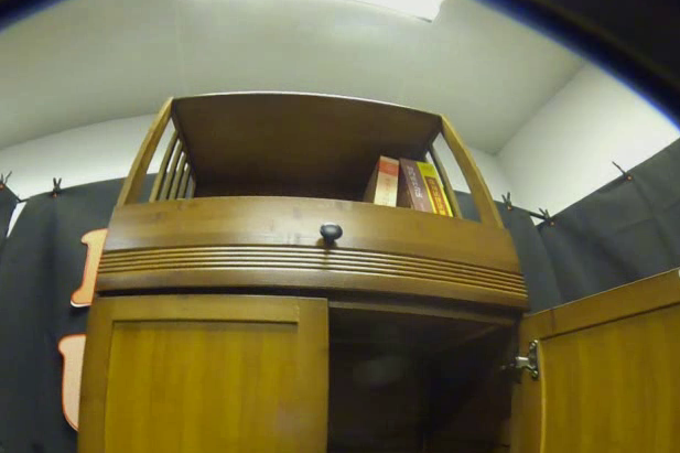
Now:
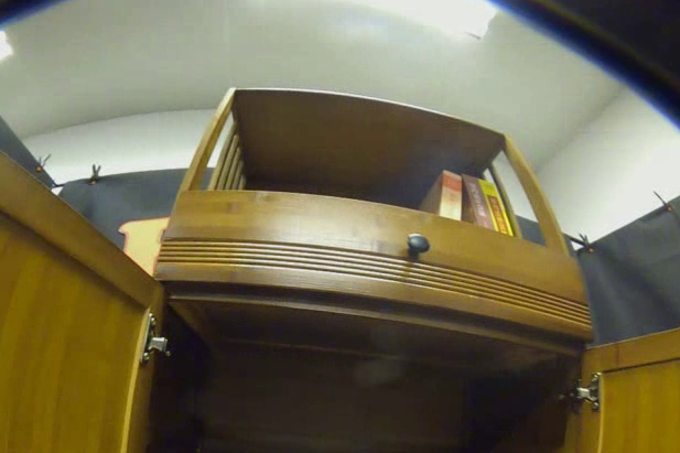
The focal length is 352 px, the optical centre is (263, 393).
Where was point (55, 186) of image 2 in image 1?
[19, 202]
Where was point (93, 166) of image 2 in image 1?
[53, 180]
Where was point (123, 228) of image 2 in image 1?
[85, 238]
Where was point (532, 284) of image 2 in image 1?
[462, 260]
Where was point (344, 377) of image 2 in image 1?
hidden
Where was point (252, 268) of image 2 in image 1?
[183, 271]
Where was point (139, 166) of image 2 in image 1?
[100, 176]
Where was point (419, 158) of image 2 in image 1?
[358, 147]
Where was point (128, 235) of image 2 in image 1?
[89, 245]
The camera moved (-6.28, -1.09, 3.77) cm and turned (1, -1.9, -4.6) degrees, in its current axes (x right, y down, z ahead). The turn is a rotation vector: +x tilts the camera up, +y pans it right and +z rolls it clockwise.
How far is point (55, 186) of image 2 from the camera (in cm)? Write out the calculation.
Match in image 1: (19, 202)
Lens distortion: too large to triangulate
Depth by eye ≈ 101.1 cm
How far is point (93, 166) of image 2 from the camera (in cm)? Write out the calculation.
Match in image 1: (53, 180)
Lens distortion: too large to triangulate
Depth by eye ≈ 104.3 cm
